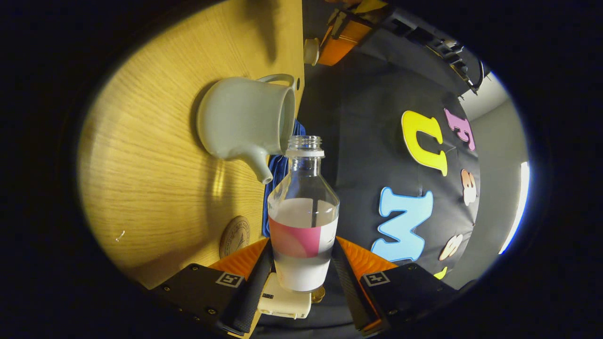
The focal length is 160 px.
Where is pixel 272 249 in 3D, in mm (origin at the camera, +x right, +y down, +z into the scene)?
(-27, 79, 121)

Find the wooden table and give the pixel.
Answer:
(155, 156)

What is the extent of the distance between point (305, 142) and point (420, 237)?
2.247ft

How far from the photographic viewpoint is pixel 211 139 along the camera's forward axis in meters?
0.069

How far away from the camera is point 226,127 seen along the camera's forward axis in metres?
0.067

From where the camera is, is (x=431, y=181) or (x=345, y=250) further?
(x=431, y=181)

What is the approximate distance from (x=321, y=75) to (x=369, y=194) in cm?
61.1

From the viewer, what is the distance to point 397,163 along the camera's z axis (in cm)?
51.8

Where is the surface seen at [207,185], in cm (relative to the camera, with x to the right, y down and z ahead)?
(-6.9, 1.0, 9.6)

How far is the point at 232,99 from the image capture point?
0.063m

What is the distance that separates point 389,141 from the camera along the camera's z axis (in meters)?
0.548

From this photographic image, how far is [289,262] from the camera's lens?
0.357 ft

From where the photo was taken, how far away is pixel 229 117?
0.065 meters

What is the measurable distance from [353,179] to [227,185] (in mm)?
466

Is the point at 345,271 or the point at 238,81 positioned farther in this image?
the point at 345,271

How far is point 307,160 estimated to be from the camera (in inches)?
4.18

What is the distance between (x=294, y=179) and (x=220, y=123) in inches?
2.61

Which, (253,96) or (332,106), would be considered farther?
(332,106)
